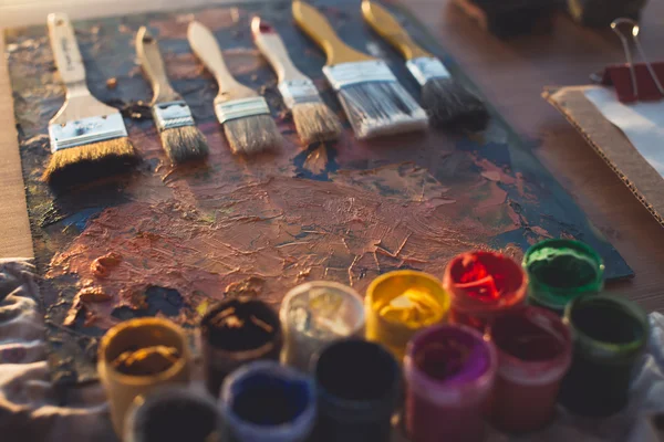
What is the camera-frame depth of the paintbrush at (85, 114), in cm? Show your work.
Opposite edges: (54, 12), (48, 180)
Real span parallel to the image plane ≈ 10.0 cm
Span in pixels = √((54 - 48)² + (180 - 12)²) = 168 px
Focal length ≈ 1200 px
Depth = focal length × real span / span in pixels = 1200 × 10.0 / 168 = 71.4 cm
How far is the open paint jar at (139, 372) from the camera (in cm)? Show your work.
Opposite edges: (122, 322), (121, 438)
Real span parallel to the image plane ≈ 5.2 cm
Span in pixels = √((122 - 121)² + (438 - 322)²) = 116 px
Depth = focal length × real span / span in pixels = 1200 × 5.2 / 116 = 53.8 cm
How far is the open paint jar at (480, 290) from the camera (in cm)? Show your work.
Opposite edges: (443, 283), (528, 283)
Real span parallel to the image plane ≈ 4.0 cm
Span in pixels = 528 - 443 = 85 px
Depth = focal length × real span / span in pixels = 1200 × 4.0 / 85 = 56.5 cm
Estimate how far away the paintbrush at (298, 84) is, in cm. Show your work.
Opposite edges: (258, 16), (321, 141)
Real span parallel to the image plane ≈ 8.9 cm
Span in pixels = √((321 - 258)² + (141 - 16)²) = 140 px
Depth = focal length × real span / span in pixels = 1200 × 8.9 / 140 = 76.3 cm
